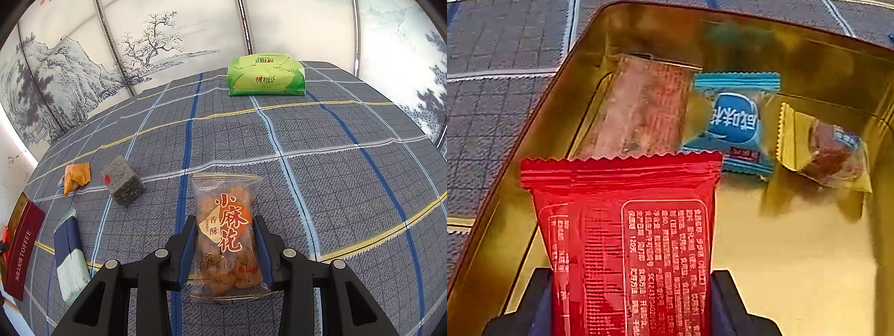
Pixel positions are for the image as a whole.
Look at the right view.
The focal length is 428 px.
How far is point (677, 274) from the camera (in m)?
0.107
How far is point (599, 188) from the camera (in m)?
0.115
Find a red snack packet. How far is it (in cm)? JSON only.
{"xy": [636, 323], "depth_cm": 10.3}
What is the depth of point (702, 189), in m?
0.114
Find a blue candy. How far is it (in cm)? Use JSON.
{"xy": [733, 124], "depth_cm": 19.1}
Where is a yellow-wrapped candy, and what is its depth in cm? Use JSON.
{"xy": [826, 151], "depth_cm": 18.2}
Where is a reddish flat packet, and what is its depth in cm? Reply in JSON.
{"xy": [646, 107], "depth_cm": 20.4}
